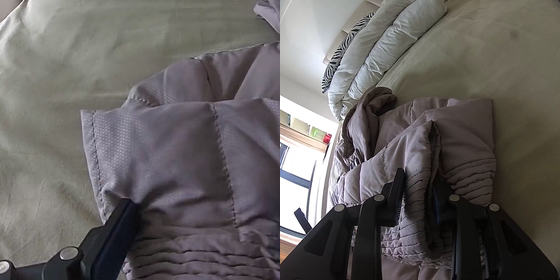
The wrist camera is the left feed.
* **range to the bed seen at (0, 96) (centimeters):** 25
* **depth to the spot at pixel (177, 96) (centimeters):** 17
* **3D dist the spot at pixel (177, 96) to the bed seen at (0, 96) (centimeters):** 20
